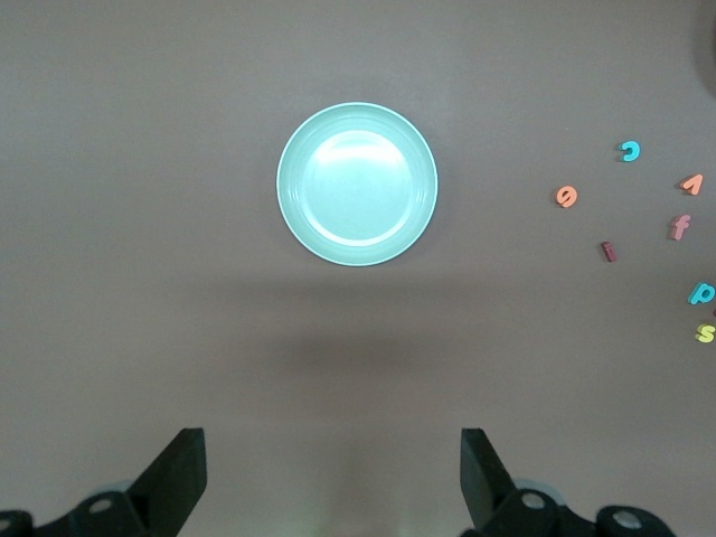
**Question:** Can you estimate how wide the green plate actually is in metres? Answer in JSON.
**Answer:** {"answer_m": 0.194}

